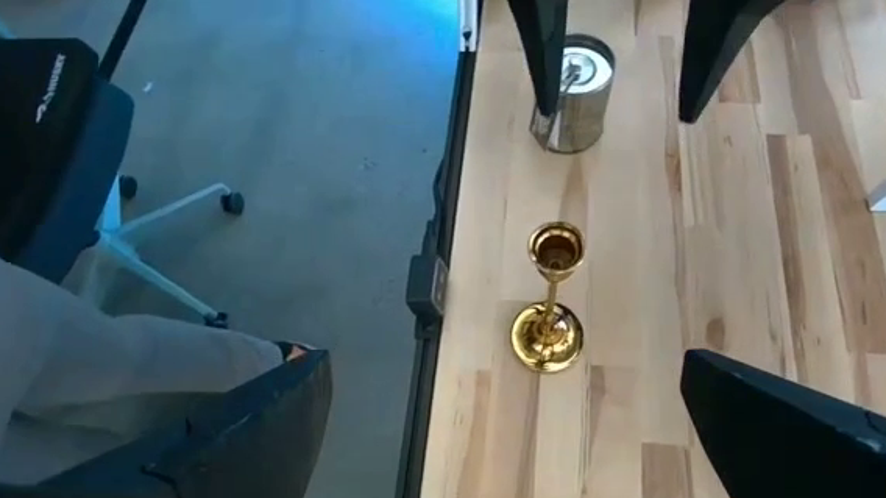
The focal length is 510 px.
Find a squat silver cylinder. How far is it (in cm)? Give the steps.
Pixel: (565, 131)
Opposite edges: (560, 151), (589, 36)
Size in pixels = √((589 − 560)² + (151 − 36)²) = 119 px
Actual size ≈ 11.3 cm
Depth = focal length × actual size / size in pixels = 510 × 11.3 / 119 = 48.4 cm
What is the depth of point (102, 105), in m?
1.038
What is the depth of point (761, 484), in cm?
8.3
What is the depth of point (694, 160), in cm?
52.9
